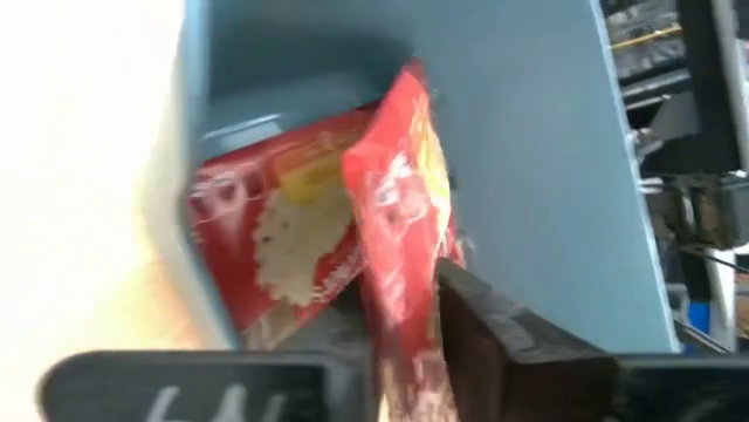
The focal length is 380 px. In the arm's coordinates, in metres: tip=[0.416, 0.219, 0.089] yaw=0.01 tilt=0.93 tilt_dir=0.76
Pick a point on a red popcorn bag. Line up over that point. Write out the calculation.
Red popcorn bag: at (393, 162)
Where the gripper would land: (265, 288)
Offset right in the picture ≈ -0.025 m, after correcting for the viewing angle (in raw pixels, the point is right of the landing spot)
Offset up in the picture ≈ 0.024 m
Picture right, in the arm's axes = (cos(yaw), sin(yaw)) = (cos(0.01), sin(0.01)) = (1.000, 0.010)
Picture up, in the arm's axes = (-sin(yaw), cos(yaw)) = (-0.010, 1.000)
Move = offset right × picture right + offset up × picture up = -0.025 × (1.000, 0.010) + 0.024 × (-0.010, 1.000) = (-0.025, 0.024) m
New position = tip + move = (0.416, 0.219) + (-0.025, 0.024) = (0.391, 0.243) m
Distance to move = √((-0.025)² + 0.024²) = 0.035 m
Lined up before the move (within 0.02 m)? 0.035 ≥ 0.02, so no
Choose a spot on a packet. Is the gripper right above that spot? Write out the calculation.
Packet: at (274, 230)
Where the gripper would land: (265, 288)
Offset right in the picture ≈ -0.019 m, after correcting for the viewing angle (in raw pixels, the point is right of the landing spot)
Offset up in the picture ≈ 0.018 m
Picture right, in the arm's axes = (cos(yaw), sin(yaw)) = (cos(0.01), sin(0.01)) = (1.000, 0.010)
Picture up, in the arm's axes = (-sin(yaw), cos(yaw)) = (-0.010, 1.000)
Move = offset right × picture right + offset up × picture up = -0.019 × (1.000, 0.010) + 0.018 × (-0.010, 1.000) = (-0.019, 0.018) m
New position = tip + move = (0.416, 0.219) + (-0.019, 0.018) = (0.397, 0.237) m
Distance to move = √((-0.019)² + 0.018²) = 0.026 m
Lined up (within 0.02 m)? 0.026 ≥ 0.02, so no
